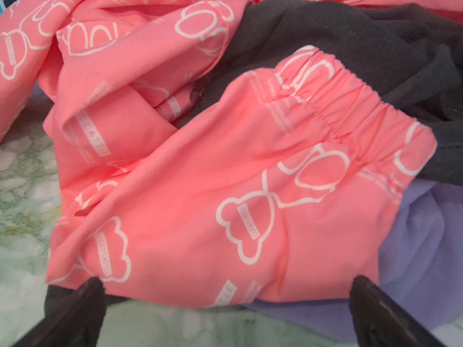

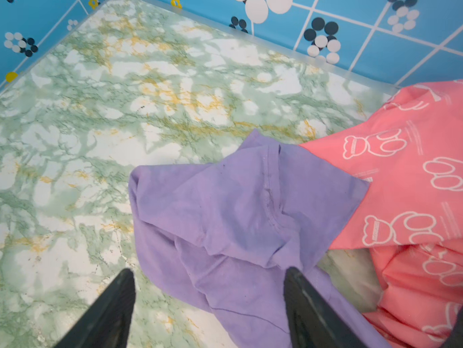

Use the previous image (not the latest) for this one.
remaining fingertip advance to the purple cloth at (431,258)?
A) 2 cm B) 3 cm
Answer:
B
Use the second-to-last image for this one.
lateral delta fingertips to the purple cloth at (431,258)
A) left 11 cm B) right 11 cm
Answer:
B
